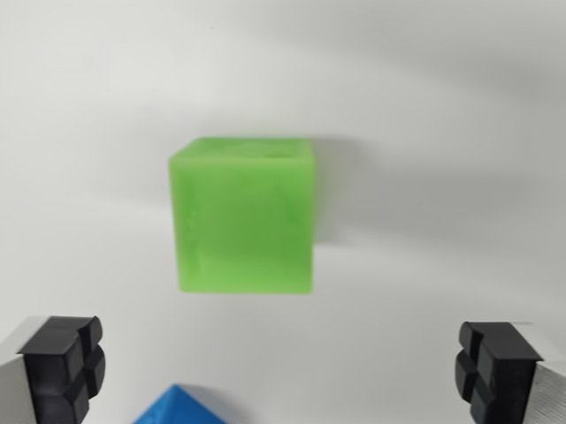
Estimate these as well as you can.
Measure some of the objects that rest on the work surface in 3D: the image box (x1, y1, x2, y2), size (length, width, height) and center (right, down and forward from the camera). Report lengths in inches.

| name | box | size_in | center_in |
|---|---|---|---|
| green cube | [169, 138, 314, 293] | [2.2, 2.1, 2.1] | [-0.6, -0.1, 7.6] |

